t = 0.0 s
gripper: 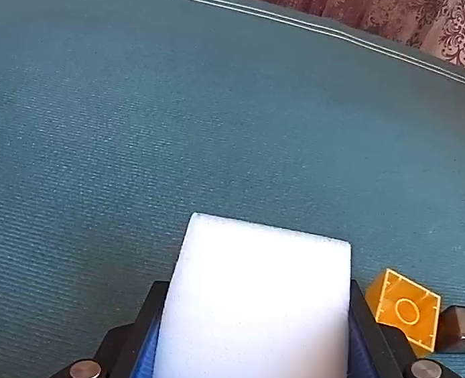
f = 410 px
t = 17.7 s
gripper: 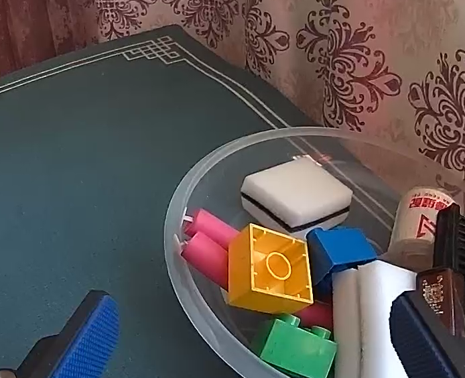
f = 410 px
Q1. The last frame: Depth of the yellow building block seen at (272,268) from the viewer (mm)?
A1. 175 millimeters

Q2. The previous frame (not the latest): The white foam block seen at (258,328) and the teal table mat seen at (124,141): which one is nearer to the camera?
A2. the white foam block

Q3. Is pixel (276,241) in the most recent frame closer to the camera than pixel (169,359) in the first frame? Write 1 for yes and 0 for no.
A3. 0

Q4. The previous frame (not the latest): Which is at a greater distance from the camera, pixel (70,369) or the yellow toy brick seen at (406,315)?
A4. the yellow toy brick seen at (406,315)

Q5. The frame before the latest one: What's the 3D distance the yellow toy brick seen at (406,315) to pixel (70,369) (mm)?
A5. 140 millimeters

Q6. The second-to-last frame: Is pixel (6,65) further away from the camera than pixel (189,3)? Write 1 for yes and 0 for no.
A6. 0

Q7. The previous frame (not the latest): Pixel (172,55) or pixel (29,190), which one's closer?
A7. pixel (29,190)

